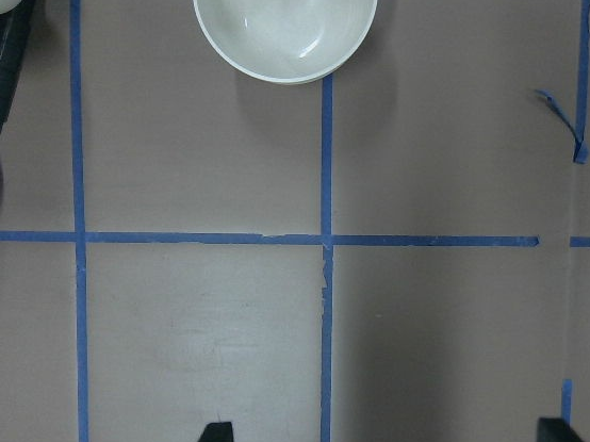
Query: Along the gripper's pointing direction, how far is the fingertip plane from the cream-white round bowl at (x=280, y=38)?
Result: about 330mm
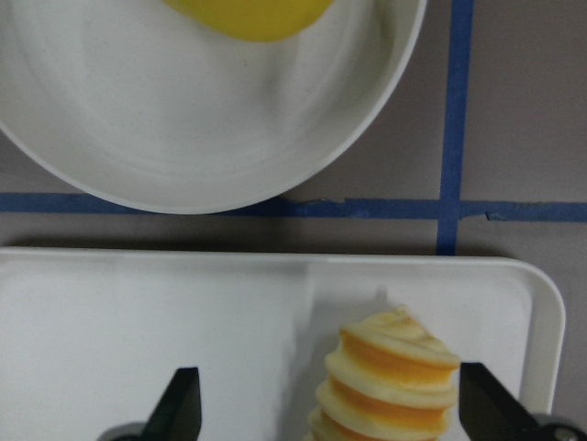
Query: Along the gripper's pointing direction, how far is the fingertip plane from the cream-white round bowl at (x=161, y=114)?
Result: about 52mm
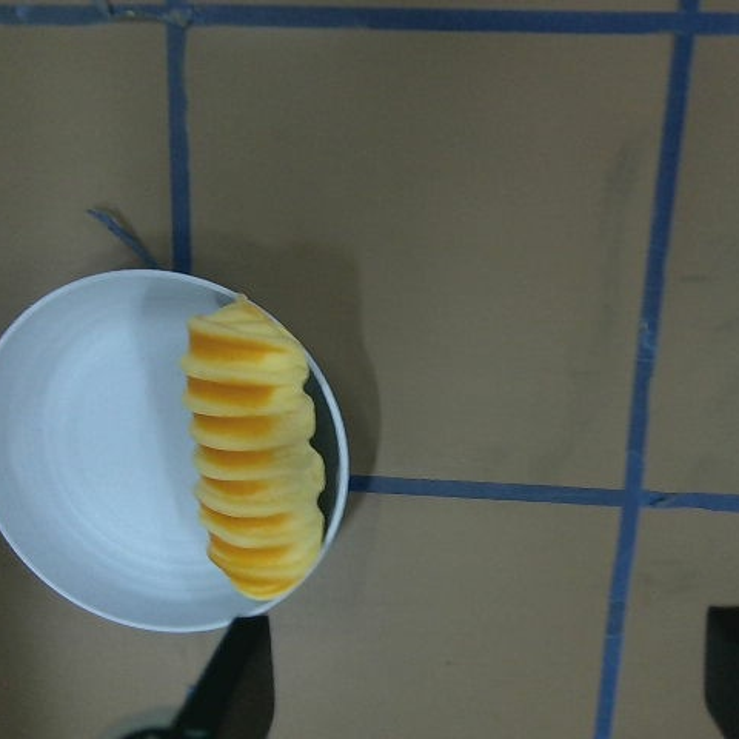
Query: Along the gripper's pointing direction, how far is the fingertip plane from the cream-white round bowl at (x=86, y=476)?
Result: about 250mm
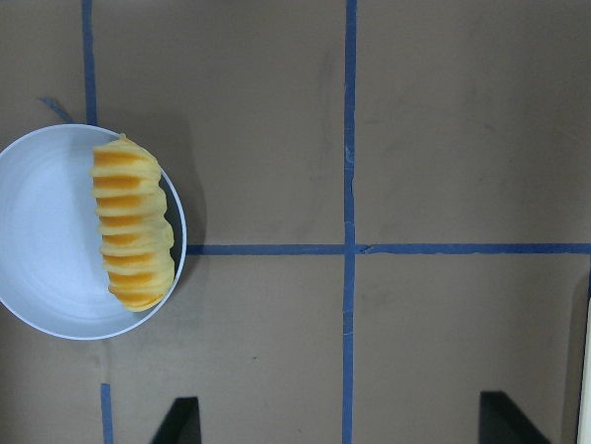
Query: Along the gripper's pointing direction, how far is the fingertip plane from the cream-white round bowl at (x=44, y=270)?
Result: about 293mm
